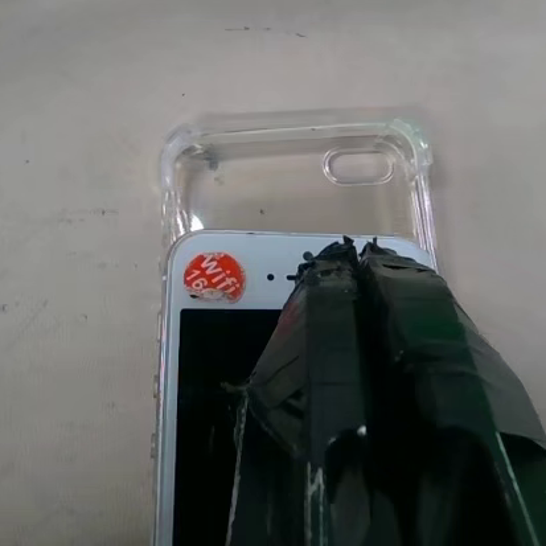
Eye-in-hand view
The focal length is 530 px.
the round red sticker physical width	1.1 cm
